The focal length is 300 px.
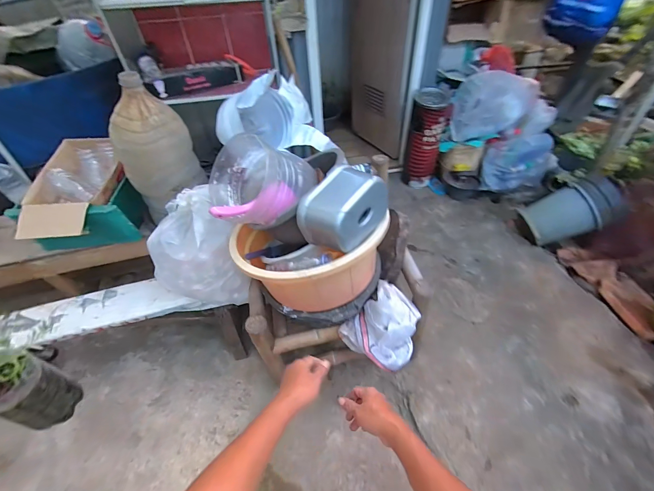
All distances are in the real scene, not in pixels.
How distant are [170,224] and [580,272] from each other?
2.137 metres

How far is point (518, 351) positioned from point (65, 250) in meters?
2.027

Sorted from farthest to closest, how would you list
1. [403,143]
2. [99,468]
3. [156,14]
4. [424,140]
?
[403,143], [424,140], [156,14], [99,468]

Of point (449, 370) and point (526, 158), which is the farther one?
point (526, 158)

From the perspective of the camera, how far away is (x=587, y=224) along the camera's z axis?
167.9cm

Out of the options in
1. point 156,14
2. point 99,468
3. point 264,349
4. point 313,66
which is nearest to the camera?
point 264,349

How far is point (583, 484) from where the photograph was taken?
1033 mm

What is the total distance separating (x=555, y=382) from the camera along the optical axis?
51.32 inches

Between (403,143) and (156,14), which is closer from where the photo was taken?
(156,14)

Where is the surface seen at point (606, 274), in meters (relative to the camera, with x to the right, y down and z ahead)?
(1.556, 0.164, 1.665)

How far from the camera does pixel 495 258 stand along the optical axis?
1.744 meters

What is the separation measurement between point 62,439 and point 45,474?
0.374 feet

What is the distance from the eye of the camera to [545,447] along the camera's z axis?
1116 millimetres

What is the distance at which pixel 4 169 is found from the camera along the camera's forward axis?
3.650ft

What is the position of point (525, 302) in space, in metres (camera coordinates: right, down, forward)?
(1.053, 0.301, 1.588)

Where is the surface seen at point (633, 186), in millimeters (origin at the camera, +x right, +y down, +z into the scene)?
(2025, -389, 1976)

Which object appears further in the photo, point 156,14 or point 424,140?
point 424,140

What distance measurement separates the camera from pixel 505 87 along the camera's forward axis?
1825 millimetres

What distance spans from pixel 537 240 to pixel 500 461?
1242 millimetres

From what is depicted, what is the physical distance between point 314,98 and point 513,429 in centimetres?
195.3

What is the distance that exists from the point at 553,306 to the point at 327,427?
1280mm

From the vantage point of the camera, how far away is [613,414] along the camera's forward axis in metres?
1.146

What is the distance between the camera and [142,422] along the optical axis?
1.239 meters
